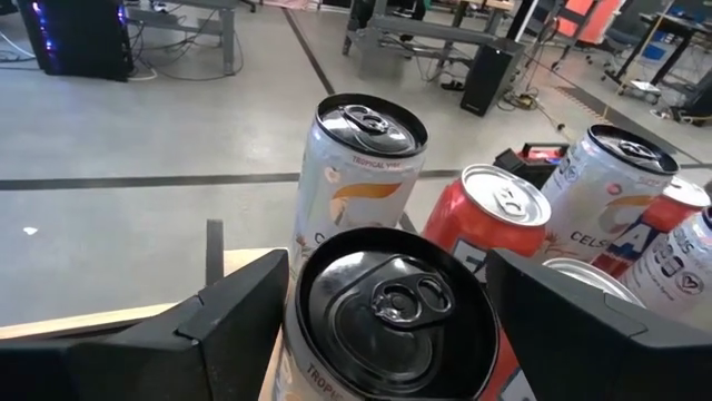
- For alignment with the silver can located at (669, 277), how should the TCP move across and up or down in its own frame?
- right by 14.6cm and down by 4.1cm
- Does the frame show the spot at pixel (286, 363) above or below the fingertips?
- below
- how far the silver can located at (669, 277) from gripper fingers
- 16.3cm
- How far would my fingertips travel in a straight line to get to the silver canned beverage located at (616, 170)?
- 17.6cm
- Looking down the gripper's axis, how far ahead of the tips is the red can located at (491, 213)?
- 8.5cm
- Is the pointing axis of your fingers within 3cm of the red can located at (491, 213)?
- nope
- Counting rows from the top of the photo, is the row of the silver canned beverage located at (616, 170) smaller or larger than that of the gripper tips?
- smaller
